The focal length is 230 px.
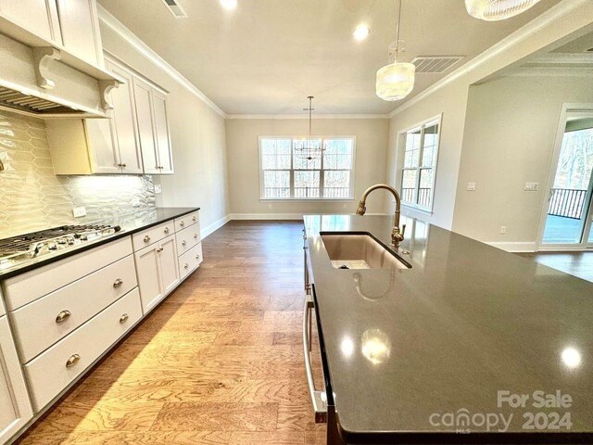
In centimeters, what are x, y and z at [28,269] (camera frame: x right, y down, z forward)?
(-130, 23, 113)

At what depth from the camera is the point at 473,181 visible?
367 centimetres

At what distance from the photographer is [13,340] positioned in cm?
110

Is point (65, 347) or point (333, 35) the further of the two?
point (333, 35)

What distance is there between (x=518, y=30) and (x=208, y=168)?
509 cm

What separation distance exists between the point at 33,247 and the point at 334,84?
438cm

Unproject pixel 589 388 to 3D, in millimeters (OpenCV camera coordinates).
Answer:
(596, 338, 474)

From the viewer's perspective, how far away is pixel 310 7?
7.27 ft

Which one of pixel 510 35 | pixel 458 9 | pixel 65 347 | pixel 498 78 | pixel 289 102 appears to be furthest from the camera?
pixel 289 102

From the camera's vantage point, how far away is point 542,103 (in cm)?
351

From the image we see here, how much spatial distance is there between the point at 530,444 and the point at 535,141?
487 centimetres

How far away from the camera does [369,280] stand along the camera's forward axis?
38.1 inches

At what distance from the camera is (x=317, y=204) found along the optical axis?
22.1 feet

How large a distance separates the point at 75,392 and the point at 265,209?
551 centimetres

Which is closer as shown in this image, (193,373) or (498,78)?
(193,373)

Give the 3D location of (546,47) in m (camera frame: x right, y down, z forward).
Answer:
(2.56, -1.79, 2.39)

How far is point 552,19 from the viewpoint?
2264 millimetres

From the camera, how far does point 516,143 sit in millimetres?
3600

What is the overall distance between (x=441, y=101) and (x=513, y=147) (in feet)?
4.41

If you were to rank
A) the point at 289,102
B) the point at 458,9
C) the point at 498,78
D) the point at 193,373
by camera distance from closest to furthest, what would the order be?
the point at 193,373 → the point at 458,9 → the point at 498,78 → the point at 289,102

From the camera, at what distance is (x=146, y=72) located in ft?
9.85

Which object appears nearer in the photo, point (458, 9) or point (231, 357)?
point (231, 357)

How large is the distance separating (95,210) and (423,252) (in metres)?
2.75
